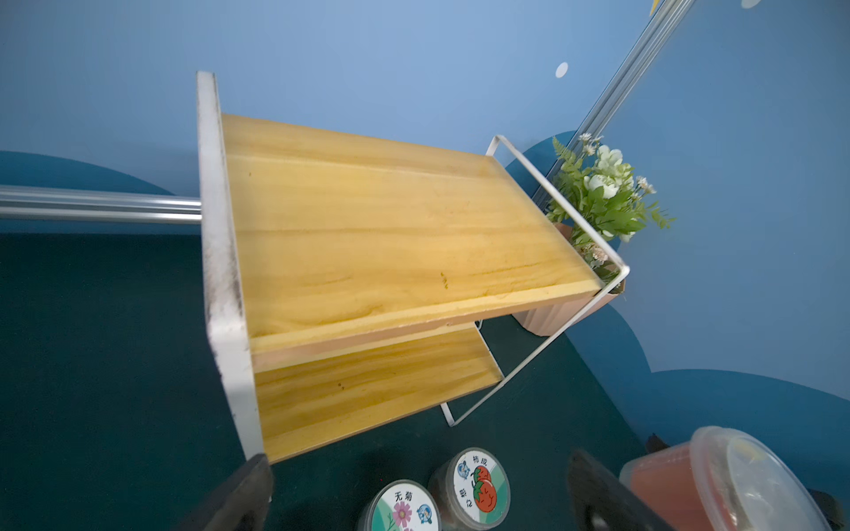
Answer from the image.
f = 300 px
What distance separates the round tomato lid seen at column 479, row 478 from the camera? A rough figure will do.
about 37 cm
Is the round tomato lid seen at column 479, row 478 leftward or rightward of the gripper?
right
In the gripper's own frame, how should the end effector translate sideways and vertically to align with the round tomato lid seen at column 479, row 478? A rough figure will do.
7 cm right / 28 cm down
